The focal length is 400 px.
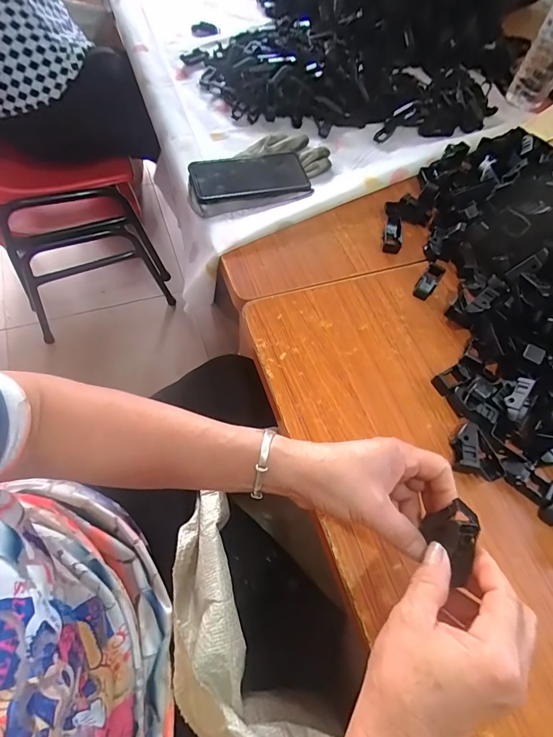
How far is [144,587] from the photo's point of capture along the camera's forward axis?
0.418m

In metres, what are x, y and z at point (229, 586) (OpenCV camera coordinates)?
(-0.047, 0.217, 0.403)

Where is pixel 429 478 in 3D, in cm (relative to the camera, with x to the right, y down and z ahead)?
(12.2, 8.8, 32.2)

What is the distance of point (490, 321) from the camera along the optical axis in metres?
0.454

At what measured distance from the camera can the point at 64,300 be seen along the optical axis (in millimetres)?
1101

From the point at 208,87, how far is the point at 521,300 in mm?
582

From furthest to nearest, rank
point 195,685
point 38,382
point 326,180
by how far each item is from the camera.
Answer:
1. point 326,180
2. point 195,685
3. point 38,382

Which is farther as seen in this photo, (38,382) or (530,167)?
(530,167)

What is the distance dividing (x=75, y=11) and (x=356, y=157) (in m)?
0.692

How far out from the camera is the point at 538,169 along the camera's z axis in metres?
0.522

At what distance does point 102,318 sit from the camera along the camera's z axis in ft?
3.739

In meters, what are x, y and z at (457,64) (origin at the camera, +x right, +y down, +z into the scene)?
(0.344, -0.576, 0.767)

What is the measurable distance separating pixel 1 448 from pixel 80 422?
5.5 cm

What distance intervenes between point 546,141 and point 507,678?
1.951 ft

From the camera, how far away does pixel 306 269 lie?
1.653 feet

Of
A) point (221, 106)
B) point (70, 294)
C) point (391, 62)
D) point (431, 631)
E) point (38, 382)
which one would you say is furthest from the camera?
point (70, 294)

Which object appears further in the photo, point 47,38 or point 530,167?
point 47,38

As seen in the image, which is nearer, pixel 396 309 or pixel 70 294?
pixel 396 309

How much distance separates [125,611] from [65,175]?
30.69 inches

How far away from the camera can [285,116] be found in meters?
0.647

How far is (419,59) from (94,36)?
0.722 metres

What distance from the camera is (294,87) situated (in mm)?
636

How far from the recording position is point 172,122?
2.073ft
